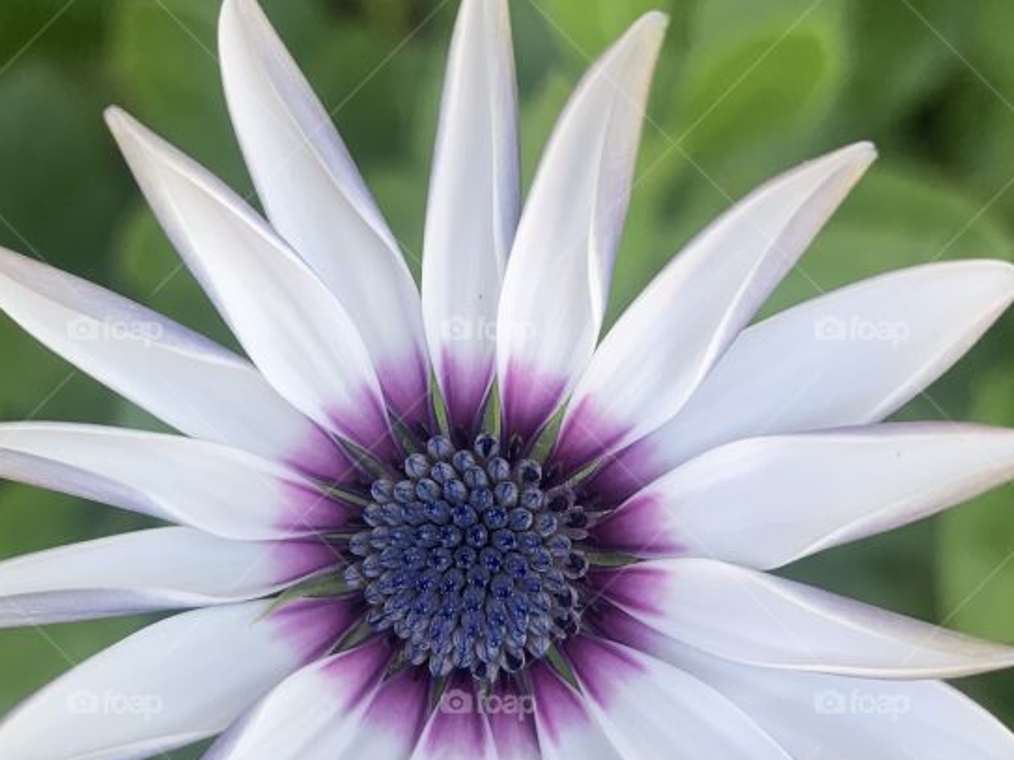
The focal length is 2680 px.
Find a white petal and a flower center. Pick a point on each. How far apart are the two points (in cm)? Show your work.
White petal: pixel (475, 191), depth ≈ 13.7 cm
Flower center: pixel (471, 559), depth ≈ 14.4 cm
Gap across the image ≈ 1.9 cm
Depth gap = 14.4 − 13.7 = 0.7 cm
Total distance = √(gap across the image² + depth gap²) = √(1.9² + 0.7²) = 2.0 cm
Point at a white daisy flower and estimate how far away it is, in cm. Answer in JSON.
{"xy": [482, 566], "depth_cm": 14.4}
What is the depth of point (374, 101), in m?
0.247
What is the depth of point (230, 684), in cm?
14.0
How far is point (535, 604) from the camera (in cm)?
14.5
